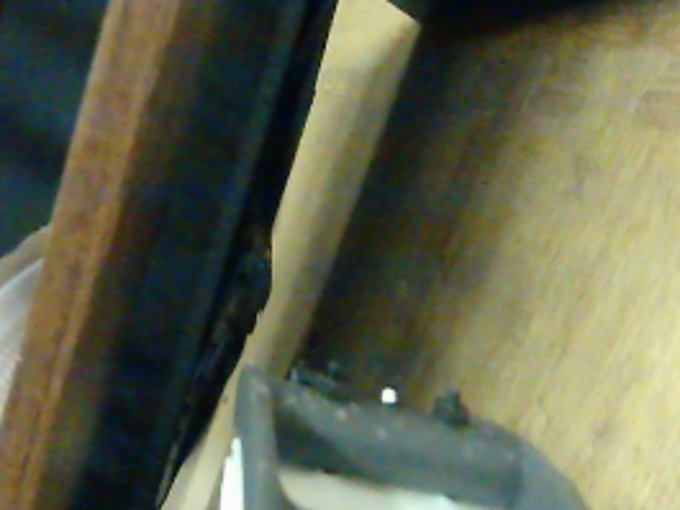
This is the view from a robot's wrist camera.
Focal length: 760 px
**Distance from camera to the spot at pixel <198, 316> minus distance to the spot at pixel <614, 124>: what is it? Answer in a sentence.**
The spot at pixel <198, 316> is 37.5 centimetres farther back.

**Distance from camera to the spot at pixel <191, 313> minus distance to the spot at pixel <606, 467>: what is it? Answer in a sentence.**
The spot at pixel <191, 313> is 41.2 centimetres farther back.

**Distance from camera to the spot at pixel <147, 429> minus distance to the spot at pixel <139, 103>: what is it? Answer in a sentence.**
The spot at pixel <147, 429> is 47.2 centimetres farther back.

**Compute the depth of the spot at pixel <263, 290> in camera coordinates. Tell me briefly.**
Around 54.0 centimetres.

**Quick check: how far is the spot at pixel <198, 316> from the spot at pixel <614, 124>? Tell me briefly.**
Around 42.3 centimetres.

